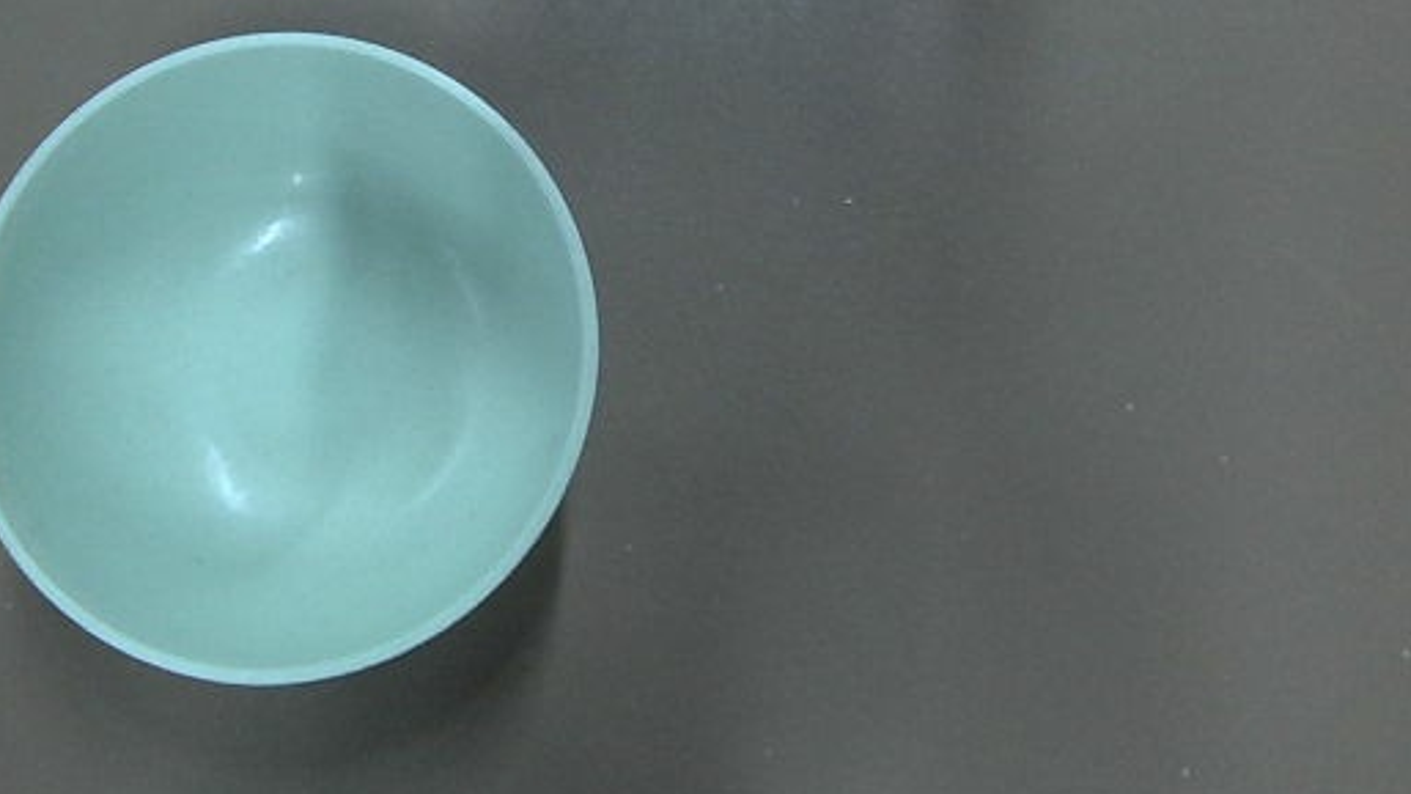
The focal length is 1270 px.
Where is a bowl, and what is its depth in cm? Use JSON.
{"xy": [278, 344], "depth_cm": 31.3}
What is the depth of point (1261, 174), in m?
0.307
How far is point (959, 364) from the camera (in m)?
0.305
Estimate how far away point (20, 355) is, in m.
0.278
